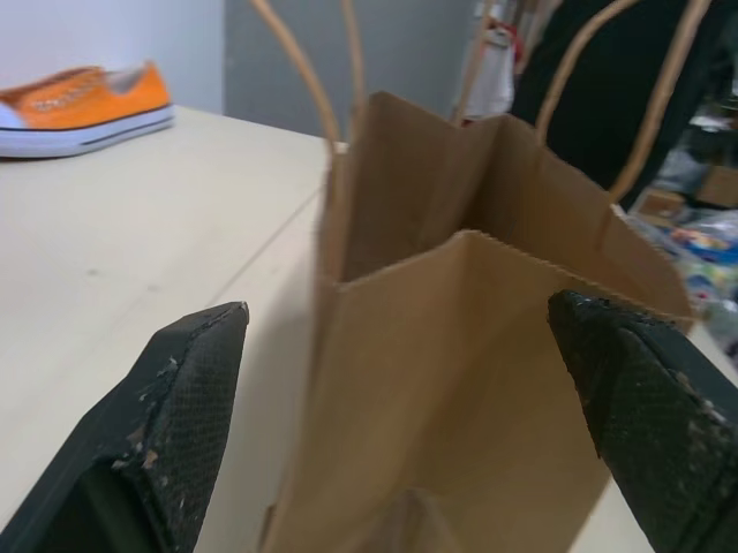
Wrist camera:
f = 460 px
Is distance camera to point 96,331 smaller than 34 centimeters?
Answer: yes
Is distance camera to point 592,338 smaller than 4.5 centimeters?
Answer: no
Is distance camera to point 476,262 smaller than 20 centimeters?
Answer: yes
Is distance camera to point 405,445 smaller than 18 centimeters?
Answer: yes
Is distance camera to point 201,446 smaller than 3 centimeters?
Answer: no
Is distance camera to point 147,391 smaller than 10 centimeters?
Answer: yes
